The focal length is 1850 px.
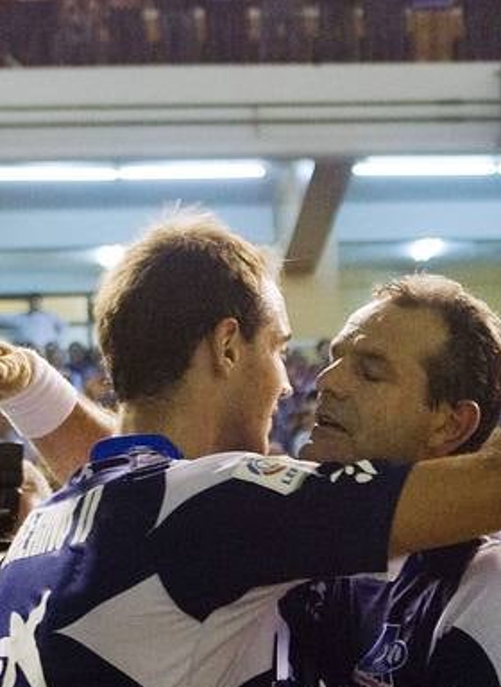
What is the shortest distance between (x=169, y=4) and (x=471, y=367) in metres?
18.4

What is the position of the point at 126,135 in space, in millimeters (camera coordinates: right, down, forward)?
(-1355, -2269, 20611)

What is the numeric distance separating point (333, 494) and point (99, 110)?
18327 mm

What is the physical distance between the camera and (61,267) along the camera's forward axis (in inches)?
1078

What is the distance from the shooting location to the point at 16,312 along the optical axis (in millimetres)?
27621

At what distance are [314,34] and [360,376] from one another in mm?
18236

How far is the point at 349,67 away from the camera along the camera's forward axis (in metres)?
20.4

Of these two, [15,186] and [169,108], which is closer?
[169,108]

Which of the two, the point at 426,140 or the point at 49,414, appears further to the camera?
the point at 426,140

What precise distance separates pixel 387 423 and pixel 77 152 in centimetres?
1835

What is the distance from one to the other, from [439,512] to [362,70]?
18.5 metres

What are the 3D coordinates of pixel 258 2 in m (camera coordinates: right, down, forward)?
(0.10, -3.69, 20.52)

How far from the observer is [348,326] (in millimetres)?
2716

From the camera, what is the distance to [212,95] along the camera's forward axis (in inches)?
796

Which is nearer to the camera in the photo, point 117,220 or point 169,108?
point 169,108

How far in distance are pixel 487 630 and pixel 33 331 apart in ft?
67.3

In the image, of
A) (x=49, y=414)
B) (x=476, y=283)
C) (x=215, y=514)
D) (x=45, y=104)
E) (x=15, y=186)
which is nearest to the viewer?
(x=215, y=514)

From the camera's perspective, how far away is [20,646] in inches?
86.7

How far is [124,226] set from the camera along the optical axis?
2605 cm

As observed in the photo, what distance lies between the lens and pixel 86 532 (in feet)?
7.21

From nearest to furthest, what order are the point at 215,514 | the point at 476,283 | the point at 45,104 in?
the point at 215,514 < the point at 45,104 < the point at 476,283

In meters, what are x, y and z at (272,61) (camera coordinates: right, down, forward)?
(0.25, -3.05, 20.45)

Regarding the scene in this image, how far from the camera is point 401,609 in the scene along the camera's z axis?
2.44 metres
